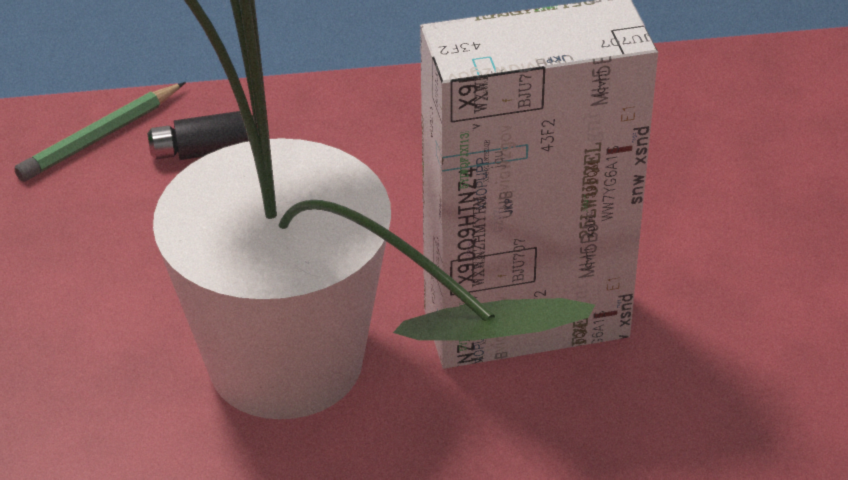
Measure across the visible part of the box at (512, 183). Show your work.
Physical size ≈ 9.3 cm
Endpoints: (423, 185), (644, 182)
Apparent size = √((644 − 423)² + (185 − 182)²) = 221 px
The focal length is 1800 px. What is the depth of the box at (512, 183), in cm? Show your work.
Depth = focal length × physical size ÷ apparent size = 1800 × 9.3 ÷ 221 = 75.7 cm
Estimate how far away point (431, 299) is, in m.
0.806
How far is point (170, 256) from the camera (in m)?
0.732
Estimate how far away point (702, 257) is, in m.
0.857
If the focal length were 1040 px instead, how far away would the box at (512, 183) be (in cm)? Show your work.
Depth = focal length × physical size ÷ apparent size = 1040 × 9.3 ÷ 221 = 43.8 cm
